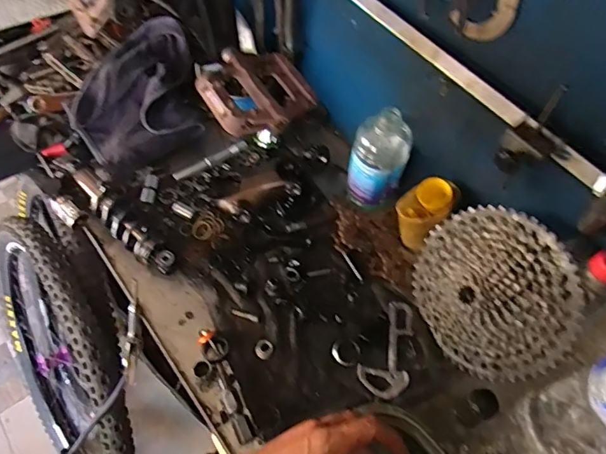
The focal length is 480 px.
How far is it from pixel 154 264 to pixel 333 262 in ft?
0.82

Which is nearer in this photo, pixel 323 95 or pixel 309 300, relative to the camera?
pixel 309 300

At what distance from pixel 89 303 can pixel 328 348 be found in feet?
1.60

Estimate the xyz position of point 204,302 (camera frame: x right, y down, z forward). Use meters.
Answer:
(-0.132, 0.102, 0.635)

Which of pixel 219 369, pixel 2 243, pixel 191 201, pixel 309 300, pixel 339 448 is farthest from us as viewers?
pixel 2 243

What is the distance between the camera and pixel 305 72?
2.624 ft

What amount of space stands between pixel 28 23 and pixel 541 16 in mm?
778

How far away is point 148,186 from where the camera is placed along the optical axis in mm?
718

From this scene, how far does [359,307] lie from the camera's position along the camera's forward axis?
64.0cm

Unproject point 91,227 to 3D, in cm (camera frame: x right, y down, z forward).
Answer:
(-30.6, 0.1, 67.4)

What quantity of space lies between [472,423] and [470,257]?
0.20 metres

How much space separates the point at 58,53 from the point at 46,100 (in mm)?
79

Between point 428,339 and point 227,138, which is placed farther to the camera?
point 227,138

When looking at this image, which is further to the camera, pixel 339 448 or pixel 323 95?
pixel 323 95

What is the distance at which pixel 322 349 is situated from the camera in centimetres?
61.7

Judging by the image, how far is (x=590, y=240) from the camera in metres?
0.54

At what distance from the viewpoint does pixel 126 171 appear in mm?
731

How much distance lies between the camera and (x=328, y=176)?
772 mm

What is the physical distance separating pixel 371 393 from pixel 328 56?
492 millimetres

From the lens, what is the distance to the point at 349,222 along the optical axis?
70.3cm

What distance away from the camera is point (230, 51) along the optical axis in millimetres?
509

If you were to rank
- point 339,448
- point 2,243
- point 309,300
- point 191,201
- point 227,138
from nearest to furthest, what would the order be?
point 339,448 < point 309,300 < point 191,201 < point 227,138 < point 2,243

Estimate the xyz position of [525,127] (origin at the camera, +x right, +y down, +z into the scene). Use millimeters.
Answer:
(219, -98, 495)
